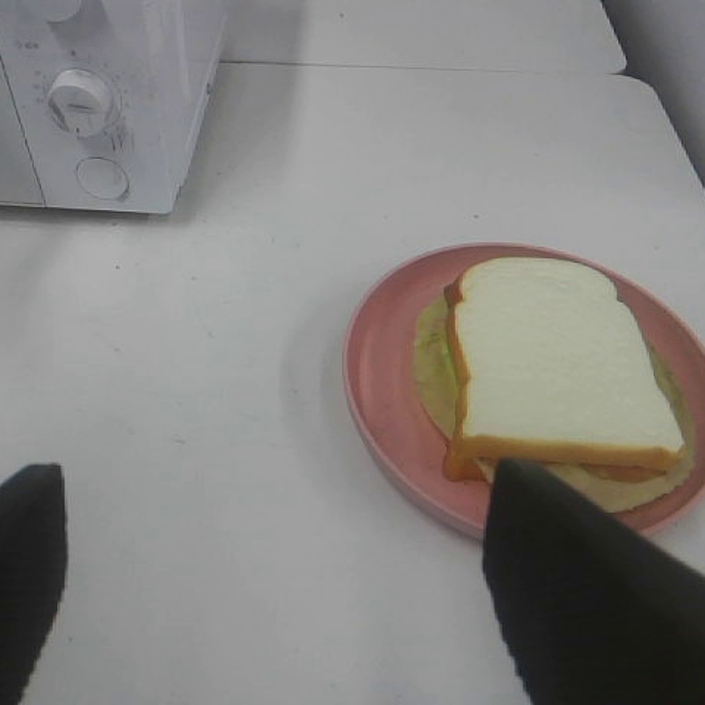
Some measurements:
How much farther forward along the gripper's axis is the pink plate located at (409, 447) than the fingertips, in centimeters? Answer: roughly 25.5 cm
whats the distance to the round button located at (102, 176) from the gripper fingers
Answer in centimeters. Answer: roughly 43.0 cm
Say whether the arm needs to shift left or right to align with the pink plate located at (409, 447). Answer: right
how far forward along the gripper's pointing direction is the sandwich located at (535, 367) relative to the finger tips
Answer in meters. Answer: roughly 0.250 m
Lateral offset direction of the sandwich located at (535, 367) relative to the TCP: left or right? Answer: right
